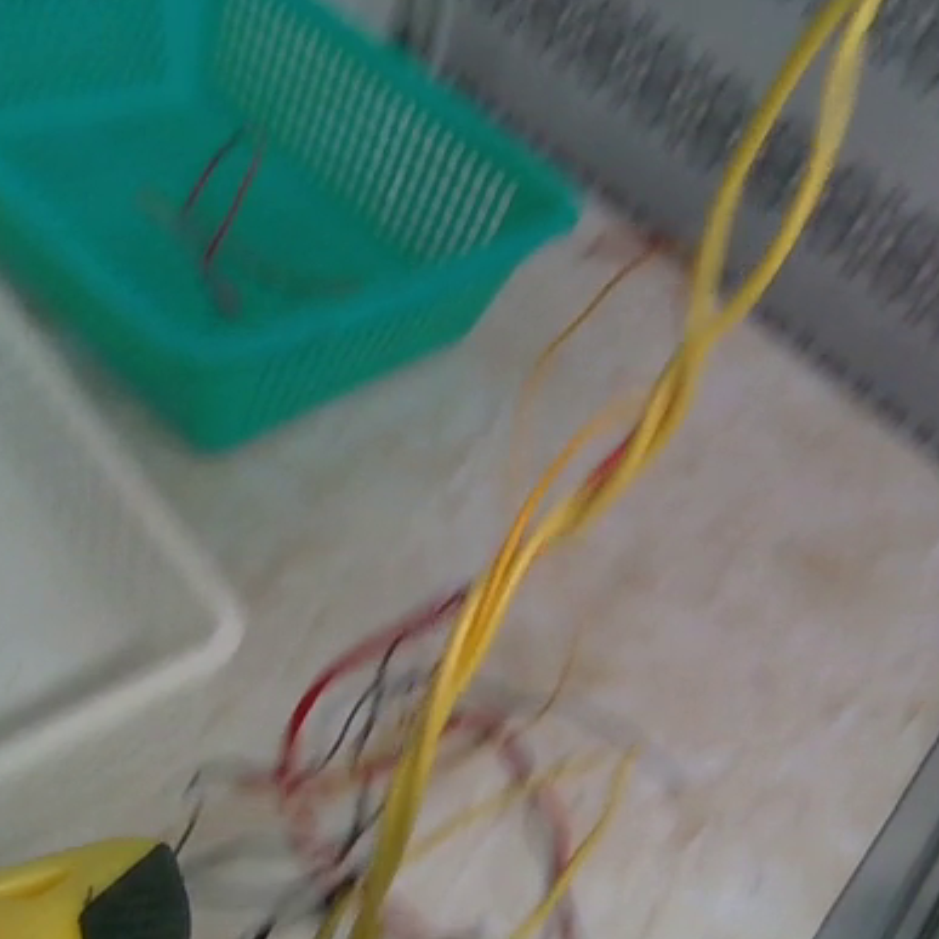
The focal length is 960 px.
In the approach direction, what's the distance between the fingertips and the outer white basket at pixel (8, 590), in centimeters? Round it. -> about 27 cm
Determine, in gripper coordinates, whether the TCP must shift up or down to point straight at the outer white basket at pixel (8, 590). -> down
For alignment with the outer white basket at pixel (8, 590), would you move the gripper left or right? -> left
